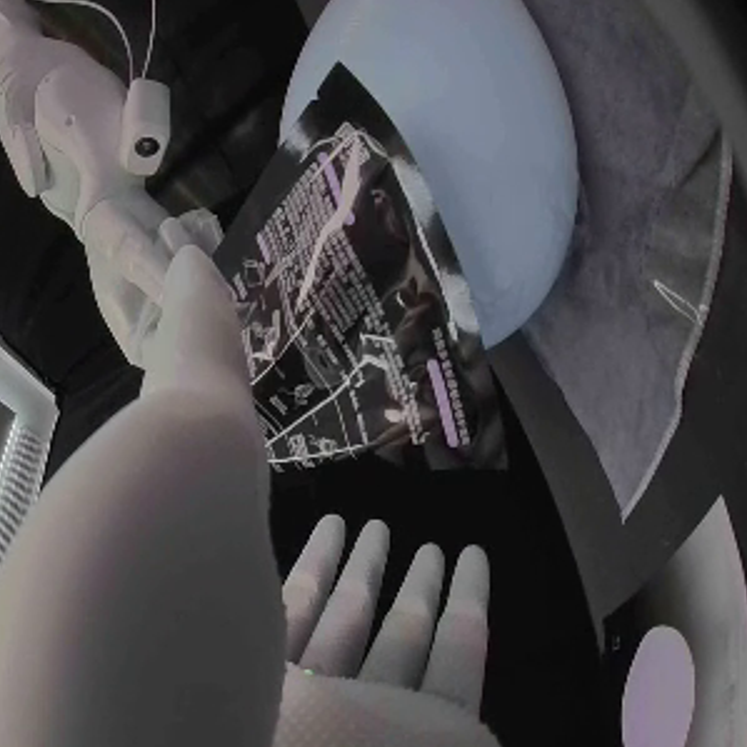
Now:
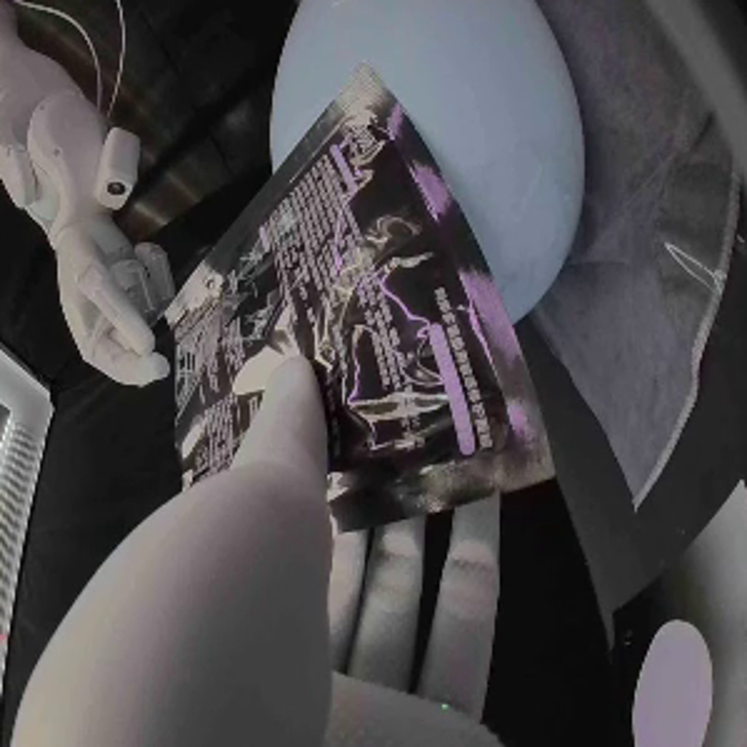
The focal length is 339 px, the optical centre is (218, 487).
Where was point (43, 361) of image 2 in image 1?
[50, 365]
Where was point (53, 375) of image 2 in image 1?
[59, 380]
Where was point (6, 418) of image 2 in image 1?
[11, 421]
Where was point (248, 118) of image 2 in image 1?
[256, 129]
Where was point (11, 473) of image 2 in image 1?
[16, 475]
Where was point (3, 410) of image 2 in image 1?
[9, 413]
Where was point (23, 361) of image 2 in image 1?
[30, 364]
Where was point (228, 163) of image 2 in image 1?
[236, 174]
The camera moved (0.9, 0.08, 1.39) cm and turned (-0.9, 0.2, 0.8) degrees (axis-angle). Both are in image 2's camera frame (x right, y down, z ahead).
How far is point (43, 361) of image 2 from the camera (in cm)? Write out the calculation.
Same point in image 1: (50, 365)
Lens distortion: too large to triangulate
Estimated depth ≈ 139.4 cm
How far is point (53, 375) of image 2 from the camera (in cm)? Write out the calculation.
Same point in image 1: (59, 380)
Lens distortion: too large to triangulate
Estimated depth ≈ 145.7 cm
